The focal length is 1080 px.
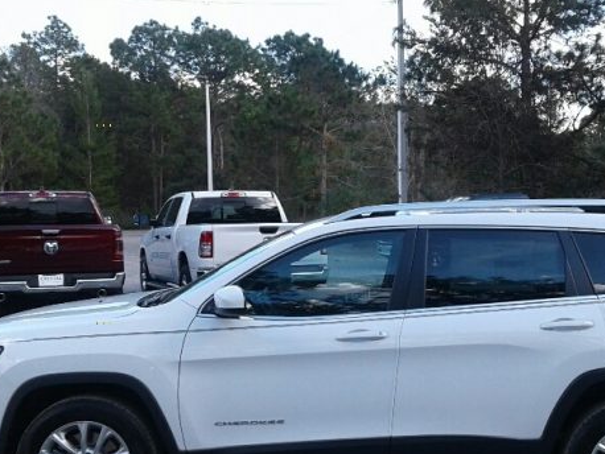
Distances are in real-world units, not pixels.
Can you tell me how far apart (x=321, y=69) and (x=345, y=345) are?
74.0 m

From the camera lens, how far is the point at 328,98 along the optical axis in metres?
66.4

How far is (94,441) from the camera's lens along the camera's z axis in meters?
5.87

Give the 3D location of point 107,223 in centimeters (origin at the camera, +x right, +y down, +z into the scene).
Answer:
(-276, -4, 1555)

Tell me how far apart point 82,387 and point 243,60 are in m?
75.5

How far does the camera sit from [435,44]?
29.0 meters

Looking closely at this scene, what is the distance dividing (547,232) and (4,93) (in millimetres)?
64709

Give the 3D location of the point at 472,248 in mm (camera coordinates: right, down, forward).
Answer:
(947, 121, 6000)

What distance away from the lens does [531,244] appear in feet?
19.7

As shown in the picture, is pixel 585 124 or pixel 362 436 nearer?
pixel 362 436

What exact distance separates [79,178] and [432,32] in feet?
147

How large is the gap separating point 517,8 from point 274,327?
80.6ft

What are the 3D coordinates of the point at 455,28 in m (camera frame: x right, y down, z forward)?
(4.07, -5.30, 28.85)

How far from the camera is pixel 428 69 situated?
2934cm

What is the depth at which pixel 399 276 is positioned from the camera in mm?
5951

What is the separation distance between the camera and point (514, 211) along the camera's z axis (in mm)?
6140

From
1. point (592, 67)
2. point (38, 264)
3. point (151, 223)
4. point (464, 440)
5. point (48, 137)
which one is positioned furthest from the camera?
point (48, 137)

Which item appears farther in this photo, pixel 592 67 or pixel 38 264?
pixel 592 67

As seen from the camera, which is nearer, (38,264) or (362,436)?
(362,436)

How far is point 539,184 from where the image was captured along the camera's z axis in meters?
28.1

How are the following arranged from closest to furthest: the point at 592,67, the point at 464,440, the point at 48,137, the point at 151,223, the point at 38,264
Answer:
the point at 464,440
the point at 38,264
the point at 151,223
the point at 592,67
the point at 48,137

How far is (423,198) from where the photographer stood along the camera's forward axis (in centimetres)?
3335

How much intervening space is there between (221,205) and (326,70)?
202 feet
